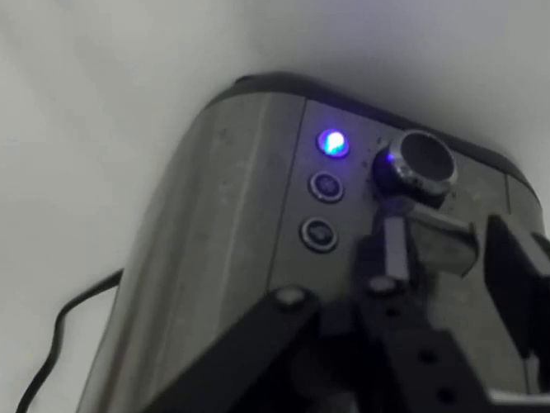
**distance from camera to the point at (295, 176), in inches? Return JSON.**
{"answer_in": 7.5}

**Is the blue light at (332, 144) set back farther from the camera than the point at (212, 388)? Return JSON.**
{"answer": true}

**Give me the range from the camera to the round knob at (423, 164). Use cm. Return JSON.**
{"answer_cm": 19.1}

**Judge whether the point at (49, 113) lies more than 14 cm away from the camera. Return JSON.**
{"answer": true}

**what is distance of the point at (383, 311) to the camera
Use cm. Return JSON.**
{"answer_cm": 11.7}

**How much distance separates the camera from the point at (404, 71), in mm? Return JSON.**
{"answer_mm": 233}

